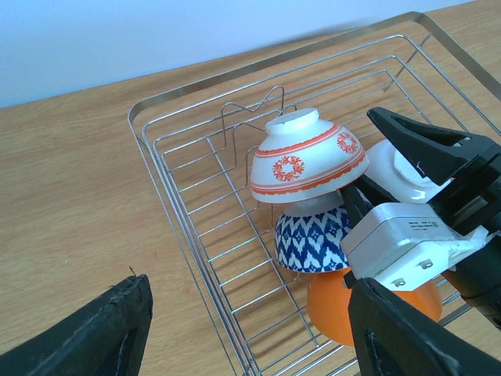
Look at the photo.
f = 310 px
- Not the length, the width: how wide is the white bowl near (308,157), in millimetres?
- It measures about 96 millimetres.
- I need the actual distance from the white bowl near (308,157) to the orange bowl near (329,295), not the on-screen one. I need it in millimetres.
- About 118 millimetres, straight-line.
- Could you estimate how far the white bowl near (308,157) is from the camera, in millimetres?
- It's about 255 millimetres away.
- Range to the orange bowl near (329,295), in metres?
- 0.257 metres or so.
